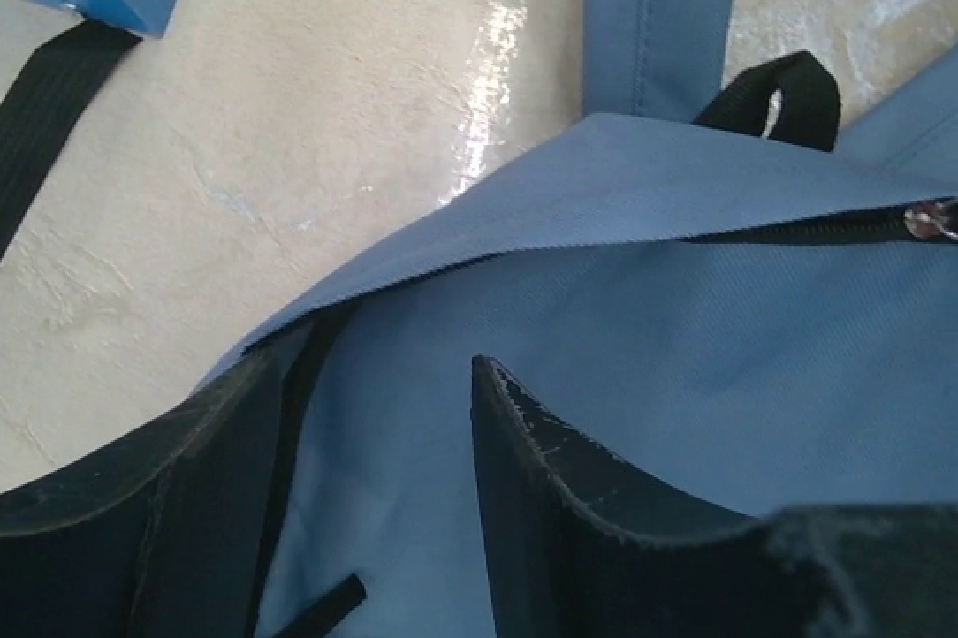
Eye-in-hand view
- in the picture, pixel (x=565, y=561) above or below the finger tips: below
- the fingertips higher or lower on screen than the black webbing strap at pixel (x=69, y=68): lower
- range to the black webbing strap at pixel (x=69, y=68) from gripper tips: 8in
